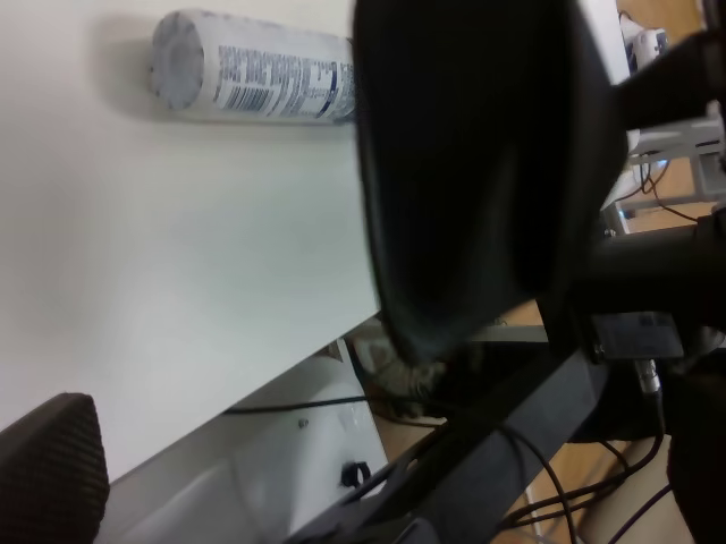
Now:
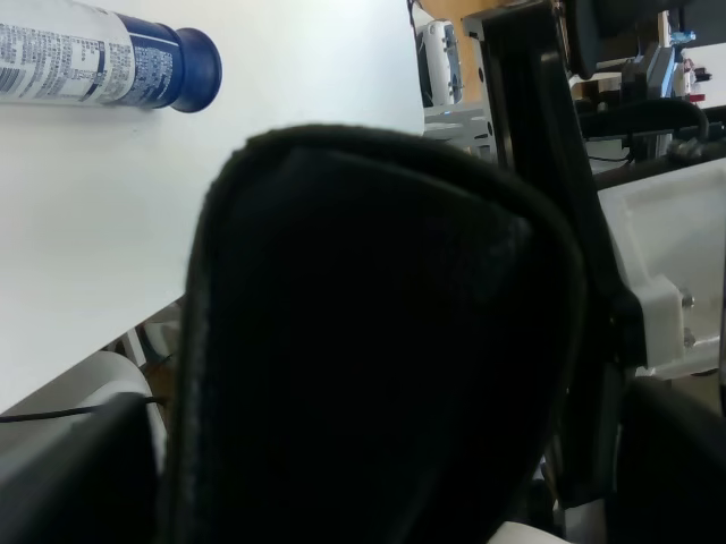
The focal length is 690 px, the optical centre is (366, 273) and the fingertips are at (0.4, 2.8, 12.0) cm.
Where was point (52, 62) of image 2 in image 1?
[294, 83]
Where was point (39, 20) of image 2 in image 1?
[284, 47]
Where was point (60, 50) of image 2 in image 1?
[301, 71]
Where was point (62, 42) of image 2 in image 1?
[303, 64]
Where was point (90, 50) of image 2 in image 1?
[324, 70]
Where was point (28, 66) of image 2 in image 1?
[276, 87]
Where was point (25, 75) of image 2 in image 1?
[273, 95]
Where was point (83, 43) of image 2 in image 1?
[319, 64]
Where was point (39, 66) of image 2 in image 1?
[284, 86]
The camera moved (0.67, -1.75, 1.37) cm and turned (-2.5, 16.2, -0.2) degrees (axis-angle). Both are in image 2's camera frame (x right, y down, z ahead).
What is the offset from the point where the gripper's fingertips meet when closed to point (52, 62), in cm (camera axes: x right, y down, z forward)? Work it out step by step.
Match in image 1: (294, 83)
Lens distortion: small, but the point shifts too little to triangulate reliably
Depth ~ 30.2 cm
Right of the camera ~ -13.5 cm
Down from the camera ~ -9.1 cm
Offset = (right, down, depth) - fingertips = (-13.5, -9.1, 30.2) - (0.4, 2.8, 12.0) = (-13.9, -11.9, 18.2) cm
Between the fingers? no
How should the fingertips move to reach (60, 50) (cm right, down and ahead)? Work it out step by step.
Match in image 1: (301, 71)
Lens distortion: small, but the point shifts too little to triangulate reliably
Depth ~ 30.3 cm
Right of the camera ~ -13.2 cm
Down from the camera ~ -9.7 cm
Offset = (right, down, depth) - fingertips = (-13.2, -9.7, 30.3) - (0.4, 2.8, 12.0) = (-13.6, -12.5, 18.3) cm
Between the fingers? no
